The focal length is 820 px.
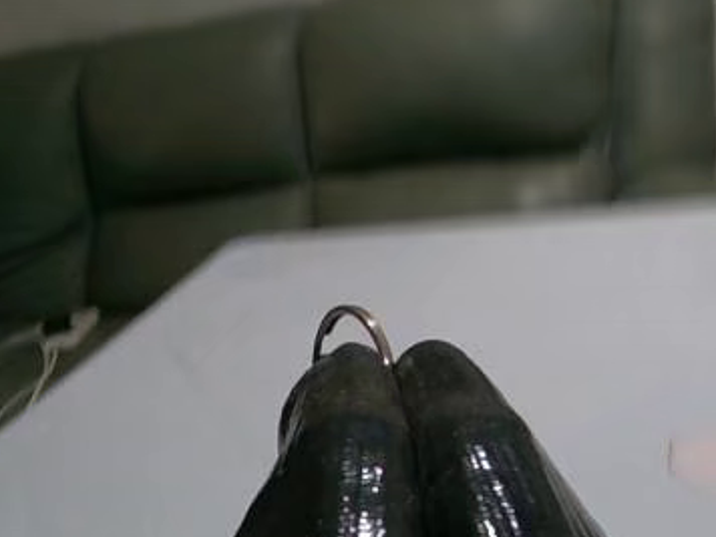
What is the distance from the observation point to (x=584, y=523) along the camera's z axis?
66 millimetres

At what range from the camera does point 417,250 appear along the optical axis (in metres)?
0.80

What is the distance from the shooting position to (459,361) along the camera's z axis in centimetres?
9.4

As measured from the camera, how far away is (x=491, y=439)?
69 millimetres

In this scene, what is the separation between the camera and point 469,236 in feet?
2.71

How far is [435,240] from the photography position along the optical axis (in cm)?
82.6

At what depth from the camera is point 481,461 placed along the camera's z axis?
0.07 metres
